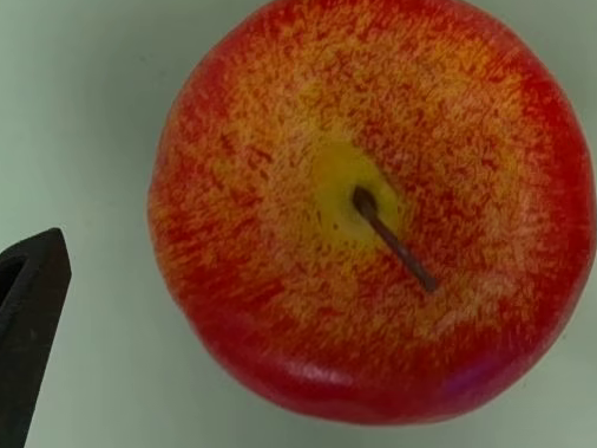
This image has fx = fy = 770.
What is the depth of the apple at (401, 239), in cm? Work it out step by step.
Actual size ~ 7.2 cm
Edge pixels: (230, 33), (517, 378)
Size in the image = sqrt((517 - 230)**2 + (378 - 33)**2) = 449 px
Distance = focal length * actual size / size in the image = 770 * 7.2 / 449 = 12.3 cm
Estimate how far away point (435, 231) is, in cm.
11.8
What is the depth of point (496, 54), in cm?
11.4
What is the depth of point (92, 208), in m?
0.19
